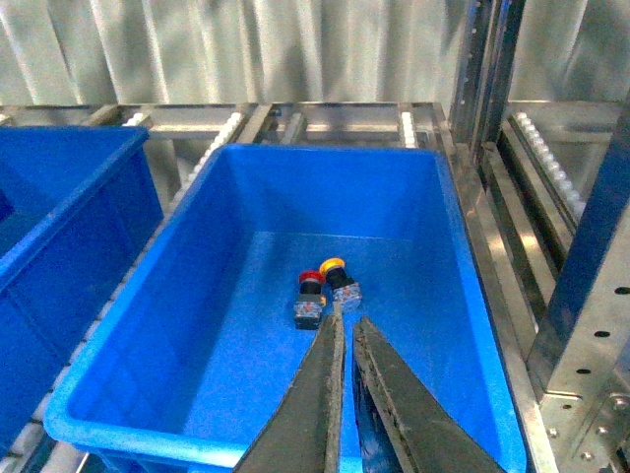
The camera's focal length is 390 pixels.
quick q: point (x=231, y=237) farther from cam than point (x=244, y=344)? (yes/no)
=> yes
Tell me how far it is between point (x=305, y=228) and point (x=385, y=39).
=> Just about 68.7 cm.
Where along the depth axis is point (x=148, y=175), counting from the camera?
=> Its depth is about 68.4 cm.
